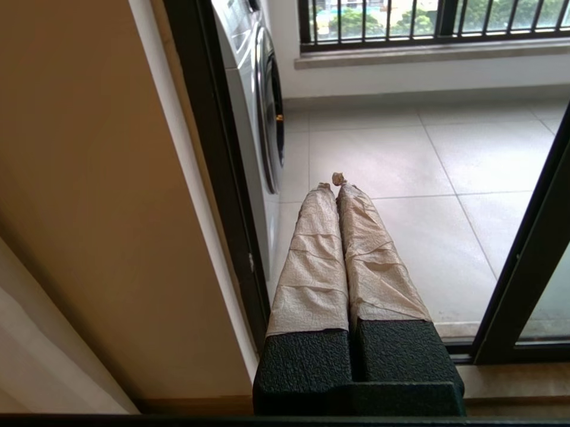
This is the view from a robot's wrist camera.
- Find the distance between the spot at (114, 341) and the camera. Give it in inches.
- Approx. 29.7 inches.
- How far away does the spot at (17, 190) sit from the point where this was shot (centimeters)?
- Approx. 50.1 centimeters.
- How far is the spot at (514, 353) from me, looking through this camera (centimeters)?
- Approx. 90.9 centimeters.
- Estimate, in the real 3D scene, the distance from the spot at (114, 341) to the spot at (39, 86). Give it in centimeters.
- Approx. 52.2 centimeters.
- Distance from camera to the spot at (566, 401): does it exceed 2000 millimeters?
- No.
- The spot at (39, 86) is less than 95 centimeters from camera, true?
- Yes.
